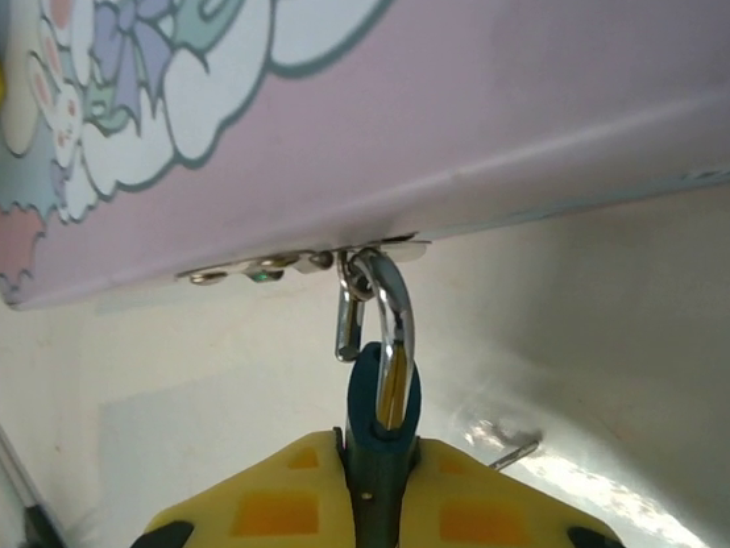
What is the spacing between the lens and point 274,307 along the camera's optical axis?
16.9cm

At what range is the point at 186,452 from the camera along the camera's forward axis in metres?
0.229

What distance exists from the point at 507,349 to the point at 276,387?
90mm

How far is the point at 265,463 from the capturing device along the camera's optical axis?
78mm

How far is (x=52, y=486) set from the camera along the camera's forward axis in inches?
16.50

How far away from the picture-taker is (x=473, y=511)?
0.071 metres

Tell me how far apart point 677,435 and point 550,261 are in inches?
1.49

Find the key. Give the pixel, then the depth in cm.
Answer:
[513, 453], 11.2 cm

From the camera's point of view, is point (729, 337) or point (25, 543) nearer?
point (729, 337)

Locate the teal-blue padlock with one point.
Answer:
(380, 444)

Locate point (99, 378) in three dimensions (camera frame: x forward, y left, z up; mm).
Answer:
(302, 155, -61)

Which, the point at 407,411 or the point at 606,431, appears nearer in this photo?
the point at 407,411

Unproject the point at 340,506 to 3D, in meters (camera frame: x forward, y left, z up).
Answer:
(0.067, 0.003, -0.030)

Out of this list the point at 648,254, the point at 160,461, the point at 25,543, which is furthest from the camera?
the point at 25,543

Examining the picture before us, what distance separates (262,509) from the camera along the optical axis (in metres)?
0.069

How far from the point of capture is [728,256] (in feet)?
0.265

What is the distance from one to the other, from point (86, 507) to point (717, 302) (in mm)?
398

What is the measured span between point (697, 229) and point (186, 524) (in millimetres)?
87

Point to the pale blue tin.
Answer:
(478, 102)

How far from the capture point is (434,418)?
0.127 meters
